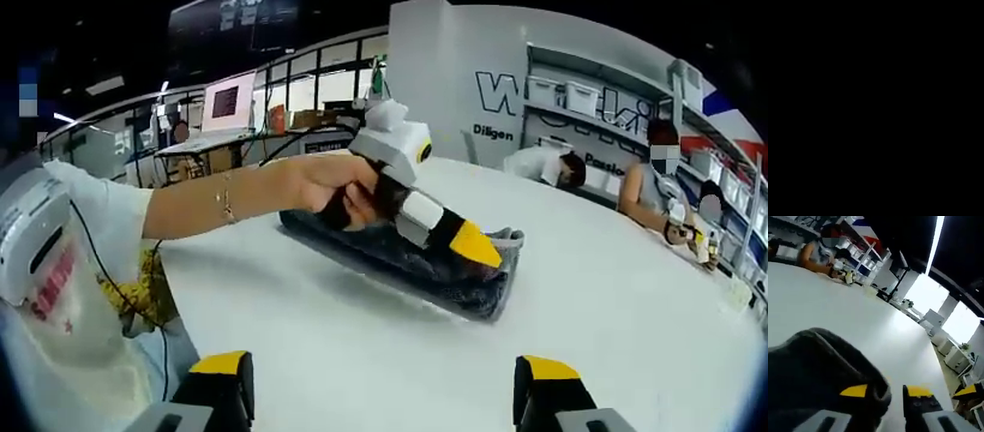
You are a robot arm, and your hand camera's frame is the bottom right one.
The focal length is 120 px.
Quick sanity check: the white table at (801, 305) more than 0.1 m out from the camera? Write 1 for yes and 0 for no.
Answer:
1
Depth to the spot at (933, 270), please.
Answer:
Its depth is about 410.7 cm.
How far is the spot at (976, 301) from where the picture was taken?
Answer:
378.9 cm.
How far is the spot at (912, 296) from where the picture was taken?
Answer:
The depth is 528.7 cm.
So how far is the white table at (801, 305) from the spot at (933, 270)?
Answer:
Straight line: 517.1 cm.
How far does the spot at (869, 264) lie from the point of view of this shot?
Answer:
Somewhere near 366.1 cm.
